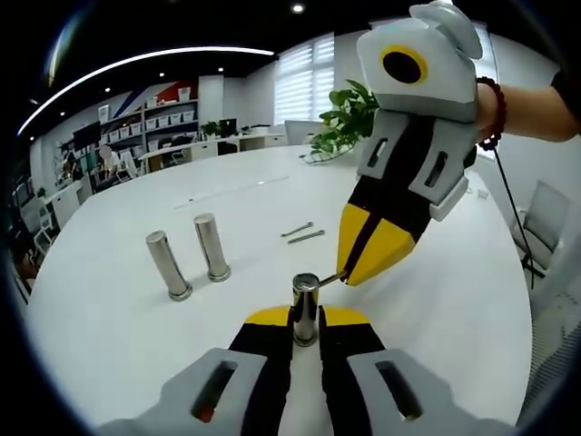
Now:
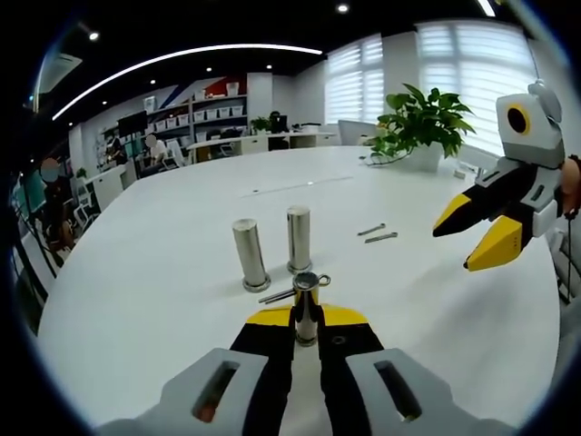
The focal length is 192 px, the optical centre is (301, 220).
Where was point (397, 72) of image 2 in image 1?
[347, 70]
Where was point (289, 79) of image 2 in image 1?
[240, 81]
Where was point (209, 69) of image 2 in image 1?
[162, 74]
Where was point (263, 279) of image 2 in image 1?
[184, 287]
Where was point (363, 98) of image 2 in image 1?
[313, 97]
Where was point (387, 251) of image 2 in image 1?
[311, 250]
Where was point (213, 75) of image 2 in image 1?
[166, 80]
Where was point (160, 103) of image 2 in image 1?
[114, 111]
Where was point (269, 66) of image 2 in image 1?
[220, 69]
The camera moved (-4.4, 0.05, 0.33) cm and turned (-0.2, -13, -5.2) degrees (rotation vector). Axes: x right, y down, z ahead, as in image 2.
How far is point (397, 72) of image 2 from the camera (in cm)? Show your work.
Match in image 1: (347, 70)
Lens distortion: too large to triangulate
Depth ≈ 195.1 cm
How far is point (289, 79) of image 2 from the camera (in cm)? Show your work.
Match in image 1: (240, 81)
Lens distortion: too large to triangulate
Depth ≈ 473.2 cm
